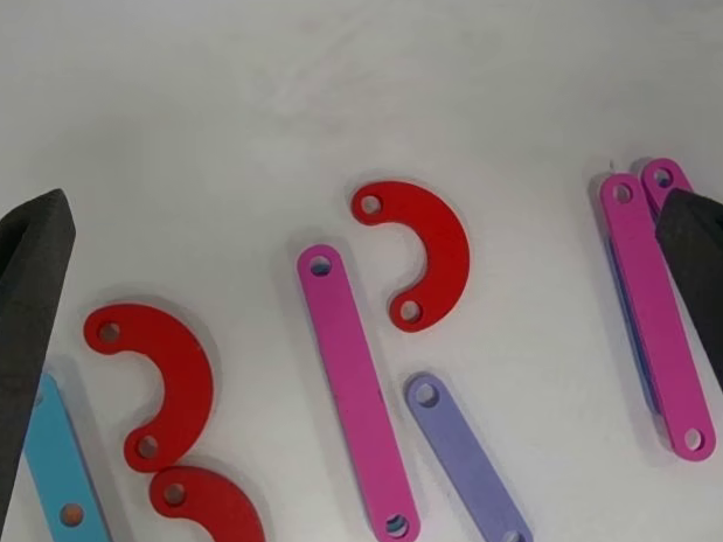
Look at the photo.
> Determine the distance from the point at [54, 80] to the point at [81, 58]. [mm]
16 mm.
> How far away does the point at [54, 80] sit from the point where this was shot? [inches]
13.0 in.
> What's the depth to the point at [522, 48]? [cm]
36.5 cm.
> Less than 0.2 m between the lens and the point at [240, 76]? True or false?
False.
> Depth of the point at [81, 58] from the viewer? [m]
0.334 m.
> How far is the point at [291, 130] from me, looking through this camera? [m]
0.342 m.
